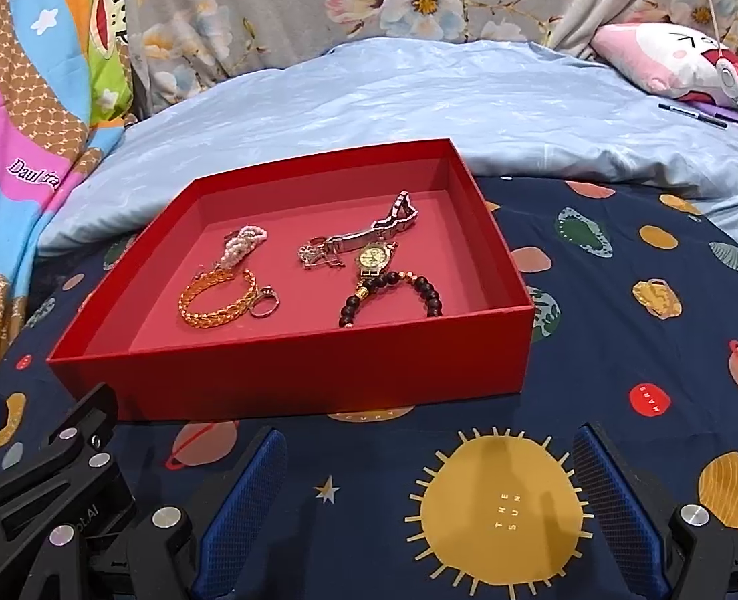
> Say the depth of the point at 420,46. In millimeters, please.
The depth is 910 millimeters.
> What's the range from the camera to the point at 648,250? In millimeters, please.
Approximately 252 millimeters.
> How far does the point at 129,433 lie from the point of view of this shot? In millimeters, please.
189 millimeters, roughly.
> Is the point at 277,109 nearer the camera than the point at 671,374, or is it the reverse?
The point at 671,374, by the look of it.
